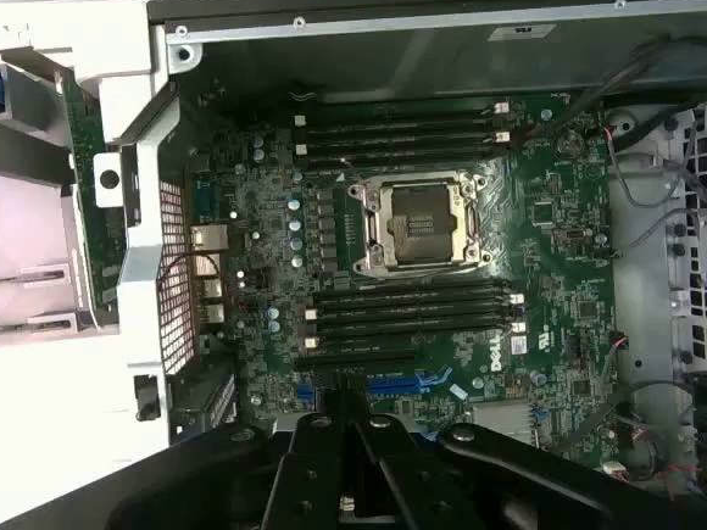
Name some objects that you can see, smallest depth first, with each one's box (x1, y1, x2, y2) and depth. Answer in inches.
- black cable: [523, 35, 707, 144]; 10.5 in
- green circuit board: [59, 71, 127, 318]; 12.2 in
- black RAM slot: [305, 146, 506, 171]; 13.8 in
- black RAM slot: [299, 143, 495, 163]; 13.8 in
- blue PCIe slot: [296, 368, 452, 402]; 13.8 in
- silver CPU socket: [347, 171, 491, 279]; 13.8 in
- black RAM slot: [310, 300, 505, 330]; 13.9 in
- black RAM slot: [294, 348, 419, 372]; 13.9 in
- black cable: [553, 380, 691, 454]; 13.9 in
- green circuit board: [194, 94, 614, 448]; 13.9 in
- black RAM slot: [316, 313, 510, 340]; 13.9 in
- black RAM slot: [313, 278, 512, 303]; 13.9 in
- black RAM slot: [314, 289, 508, 313]; 13.9 in
- black cable: [627, 429, 668, 482]; 14.1 in
- black cable: [613, 94, 707, 152]; 14.4 in

